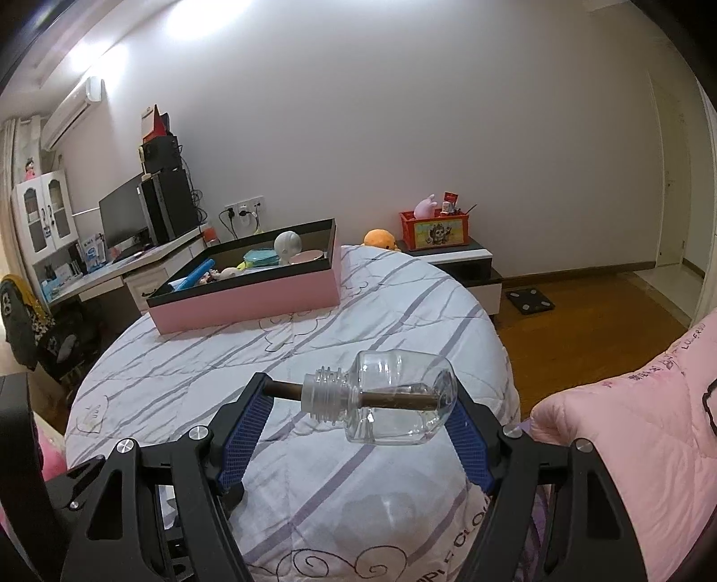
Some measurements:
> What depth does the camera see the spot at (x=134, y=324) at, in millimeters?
Around 377 millimeters
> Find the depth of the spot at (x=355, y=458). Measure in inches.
Around 5.8 inches
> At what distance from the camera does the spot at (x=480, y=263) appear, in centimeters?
Around 117.9 centimeters
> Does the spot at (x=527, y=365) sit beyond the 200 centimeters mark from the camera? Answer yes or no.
No
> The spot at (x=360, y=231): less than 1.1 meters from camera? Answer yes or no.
No
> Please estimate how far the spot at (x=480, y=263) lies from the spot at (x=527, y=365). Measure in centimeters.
Around 51.9 centimeters
